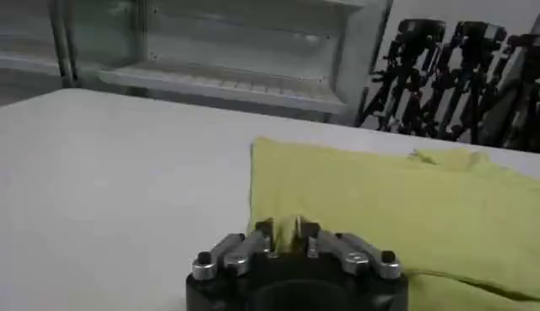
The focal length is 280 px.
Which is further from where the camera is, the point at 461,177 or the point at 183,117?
the point at 183,117

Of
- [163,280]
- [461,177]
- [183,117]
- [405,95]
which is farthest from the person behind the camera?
[405,95]

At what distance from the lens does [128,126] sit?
436 mm

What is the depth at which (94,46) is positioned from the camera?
96.6 centimetres

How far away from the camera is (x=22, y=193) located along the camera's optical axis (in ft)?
0.85

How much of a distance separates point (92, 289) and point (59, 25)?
3.152ft

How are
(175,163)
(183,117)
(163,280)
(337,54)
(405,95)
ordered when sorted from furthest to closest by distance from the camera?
(337,54) → (405,95) → (183,117) → (175,163) → (163,280)

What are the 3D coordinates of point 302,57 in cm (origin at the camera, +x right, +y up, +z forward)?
(15.2, 48.5, 133.2)

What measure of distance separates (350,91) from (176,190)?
2.844 ft

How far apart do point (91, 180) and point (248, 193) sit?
0.550ft

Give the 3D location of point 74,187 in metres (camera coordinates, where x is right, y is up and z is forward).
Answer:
(-0.199, -0.028, 0.280)

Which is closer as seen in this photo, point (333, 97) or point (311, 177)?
point (311, 177)

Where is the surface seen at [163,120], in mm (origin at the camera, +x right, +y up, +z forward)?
(-185, 67, 479)

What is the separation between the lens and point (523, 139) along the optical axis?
1.20 m

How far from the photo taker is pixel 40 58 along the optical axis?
98.6 cm

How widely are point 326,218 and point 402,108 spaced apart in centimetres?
97.1

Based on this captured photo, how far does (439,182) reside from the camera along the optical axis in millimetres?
397

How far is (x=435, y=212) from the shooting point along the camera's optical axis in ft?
1.07

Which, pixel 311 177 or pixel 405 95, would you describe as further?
pixel 405 95

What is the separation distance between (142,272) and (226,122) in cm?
34.2

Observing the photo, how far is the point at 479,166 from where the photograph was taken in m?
0.47

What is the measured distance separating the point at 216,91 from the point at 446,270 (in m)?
0.91

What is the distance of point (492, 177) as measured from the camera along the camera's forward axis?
1.431ft
